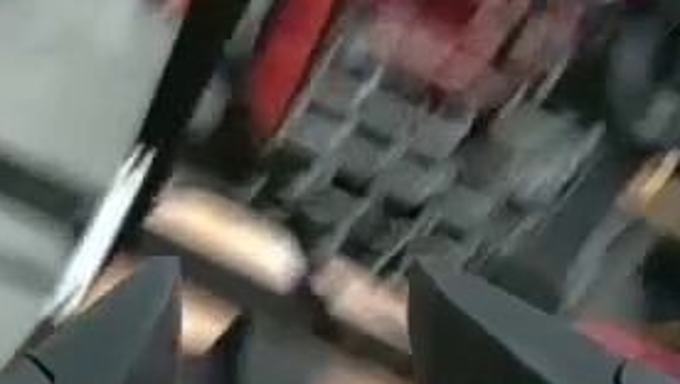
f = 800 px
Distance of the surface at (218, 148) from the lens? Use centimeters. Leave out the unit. 270.4
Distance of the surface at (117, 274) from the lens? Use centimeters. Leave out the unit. 69.7
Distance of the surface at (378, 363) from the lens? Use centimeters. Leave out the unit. 76.4
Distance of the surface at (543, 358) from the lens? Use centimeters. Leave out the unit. 7.9
